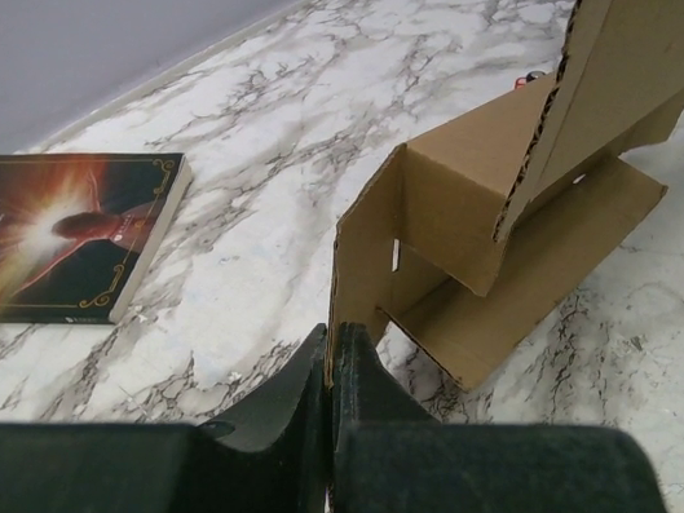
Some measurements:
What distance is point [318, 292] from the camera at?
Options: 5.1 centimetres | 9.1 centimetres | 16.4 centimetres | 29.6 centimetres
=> 29.6 centimetres
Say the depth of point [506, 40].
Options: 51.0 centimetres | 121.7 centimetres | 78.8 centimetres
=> 51.0 centimetres
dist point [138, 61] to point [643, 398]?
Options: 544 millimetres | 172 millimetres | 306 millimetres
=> 544 millimetres
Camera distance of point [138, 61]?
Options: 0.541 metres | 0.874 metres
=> 0.541 metres
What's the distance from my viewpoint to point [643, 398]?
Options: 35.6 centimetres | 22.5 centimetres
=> 22.5 centimetres
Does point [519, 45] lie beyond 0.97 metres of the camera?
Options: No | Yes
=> No
